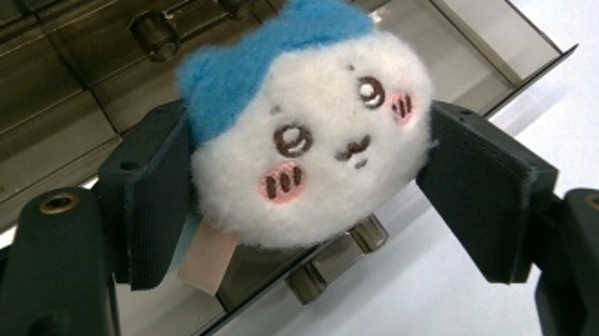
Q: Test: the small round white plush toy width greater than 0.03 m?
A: Yes
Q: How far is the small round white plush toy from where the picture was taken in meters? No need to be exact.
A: The small round white plush toy has a depth from the camera of 0.08 m.
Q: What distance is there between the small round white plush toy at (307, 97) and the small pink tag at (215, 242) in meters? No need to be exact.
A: The real-world distance between the small round white plush toy at (307, 97) and the small pink tag at (215, 242) is approximately 0.04 m.
